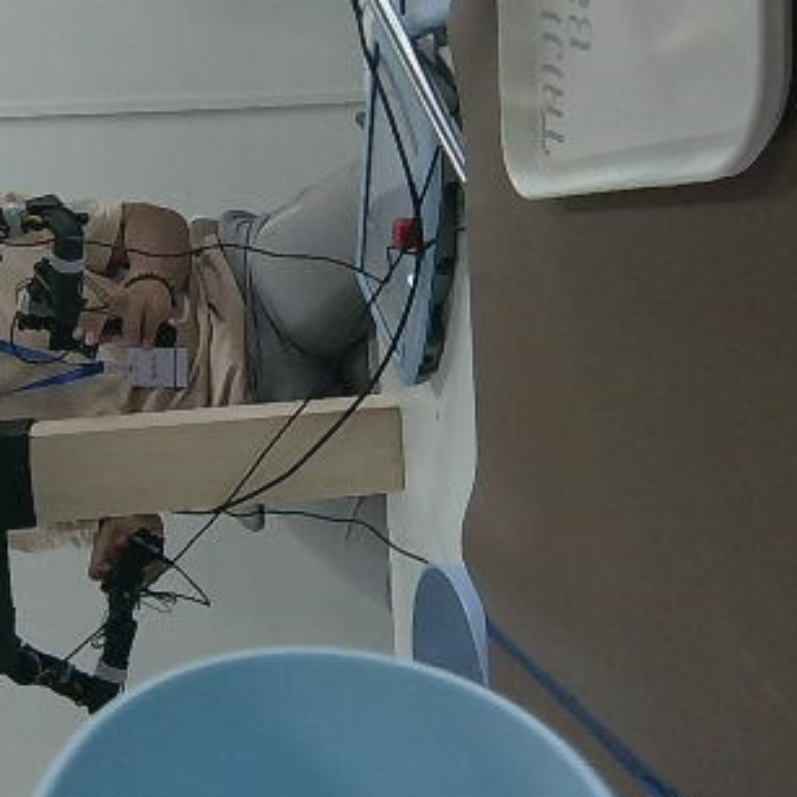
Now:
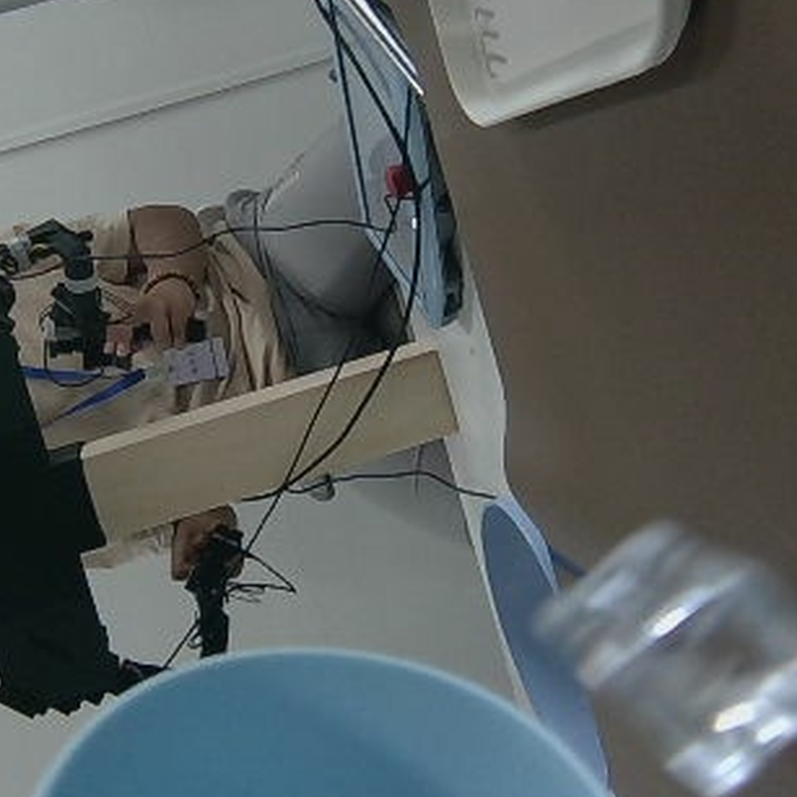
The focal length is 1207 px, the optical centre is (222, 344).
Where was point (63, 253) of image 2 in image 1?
[56, 229]
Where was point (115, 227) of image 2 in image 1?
[107, 216]
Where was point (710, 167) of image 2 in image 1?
[756, 286]
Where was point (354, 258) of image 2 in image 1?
[335, 300]
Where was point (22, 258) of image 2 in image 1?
[14, 225]
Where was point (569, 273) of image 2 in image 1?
[579, 359]
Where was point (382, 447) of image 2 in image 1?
[324, 490]
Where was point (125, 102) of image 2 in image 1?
[143, 98]
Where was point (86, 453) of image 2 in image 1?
[35, 431]
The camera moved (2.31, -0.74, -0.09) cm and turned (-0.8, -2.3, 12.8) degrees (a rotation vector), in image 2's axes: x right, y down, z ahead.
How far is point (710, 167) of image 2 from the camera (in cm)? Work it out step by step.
Match in image 1: (756, 286)
Lens distortion: small
With the camera's turn undone = (756, 286) rotated by (0.8, 2.3, -12.8) degrees = (787, 143)
Parallax in x = 787 - 710 = 77 px
Pixels from centre = 787 - 222 = 565 px
Depth = (focal length * move right - pixels from centre * move ahead) / parallax = (1207 * 2.31 - 565 * (-0.09)) / 77 = (2788.17 - (-50.85)) / 77 = 2839.02 / 77 = 36.9 cm
